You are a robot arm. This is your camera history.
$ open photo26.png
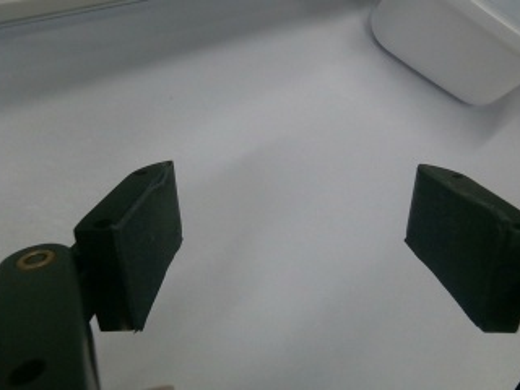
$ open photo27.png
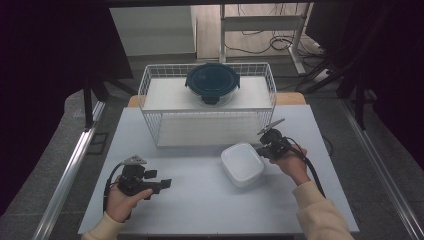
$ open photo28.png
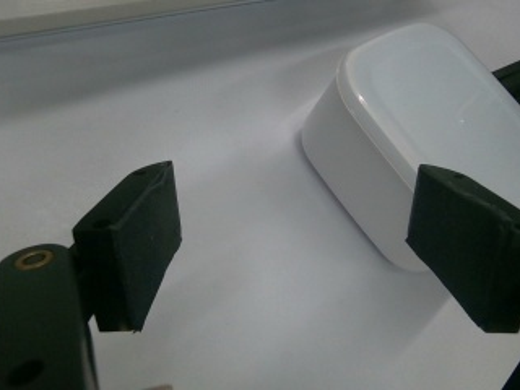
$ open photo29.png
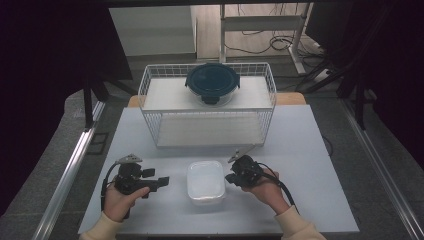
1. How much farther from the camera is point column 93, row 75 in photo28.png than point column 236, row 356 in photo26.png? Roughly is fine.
4 centimeters.
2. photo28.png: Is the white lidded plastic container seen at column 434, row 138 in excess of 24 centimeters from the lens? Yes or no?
No.
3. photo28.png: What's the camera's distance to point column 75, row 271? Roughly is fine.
7 centimeters.
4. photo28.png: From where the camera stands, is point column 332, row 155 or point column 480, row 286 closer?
Point column 480, row 286.
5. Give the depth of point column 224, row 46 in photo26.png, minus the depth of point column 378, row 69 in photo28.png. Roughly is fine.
4 centimeters.
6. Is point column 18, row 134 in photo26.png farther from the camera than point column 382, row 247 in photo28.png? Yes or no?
No.
